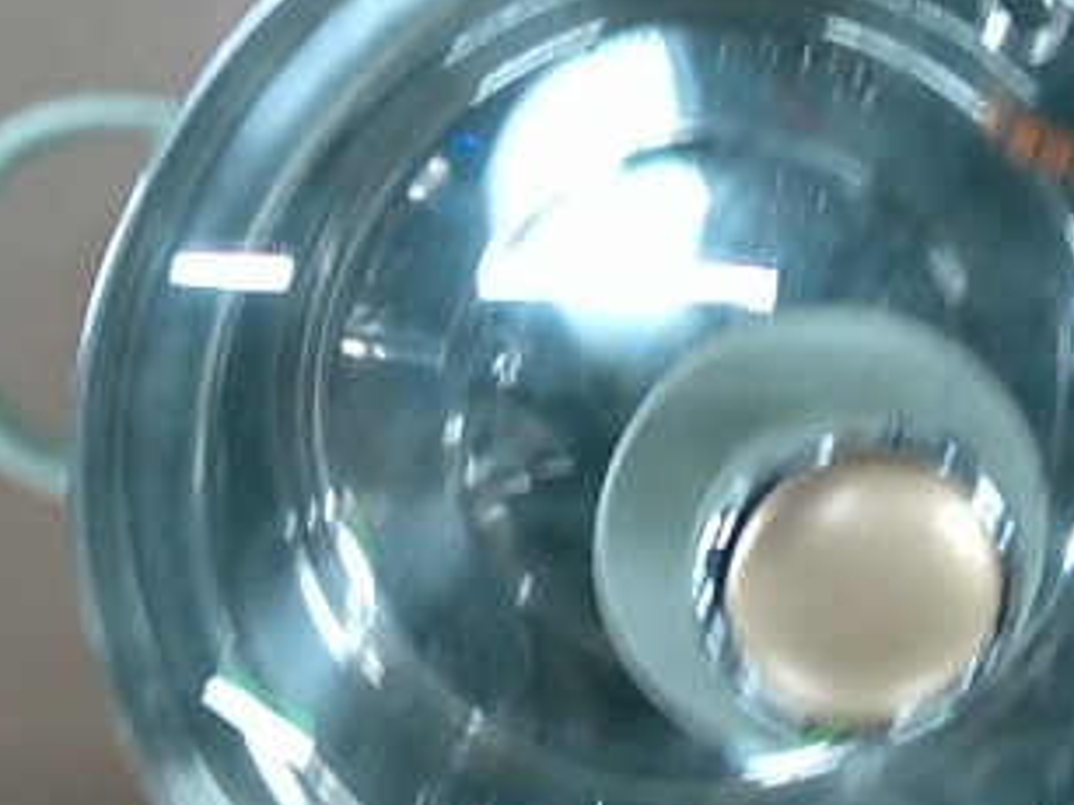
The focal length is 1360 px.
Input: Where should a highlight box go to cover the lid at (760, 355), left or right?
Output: Right.
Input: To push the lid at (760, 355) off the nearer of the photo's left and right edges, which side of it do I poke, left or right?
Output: Left.
